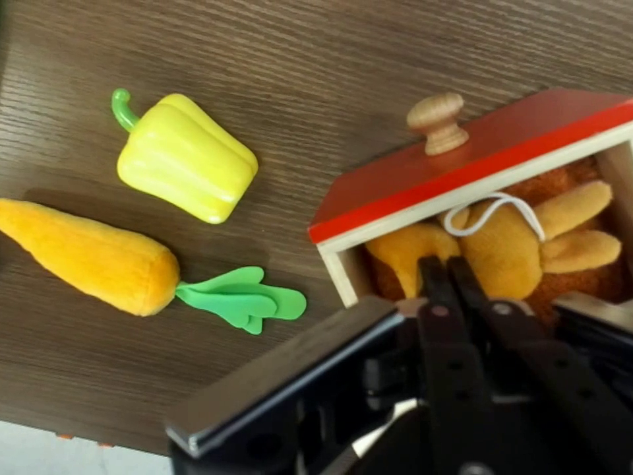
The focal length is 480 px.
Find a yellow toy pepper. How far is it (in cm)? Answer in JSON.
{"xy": [188, 158], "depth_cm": 23.2}
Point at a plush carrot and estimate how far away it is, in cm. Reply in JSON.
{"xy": [90, 258], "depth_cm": 25.9}
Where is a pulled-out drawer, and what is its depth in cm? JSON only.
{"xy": [492, 148], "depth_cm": 17.2}
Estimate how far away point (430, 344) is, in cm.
10.5
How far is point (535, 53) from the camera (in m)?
0.237
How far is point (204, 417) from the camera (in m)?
0.086
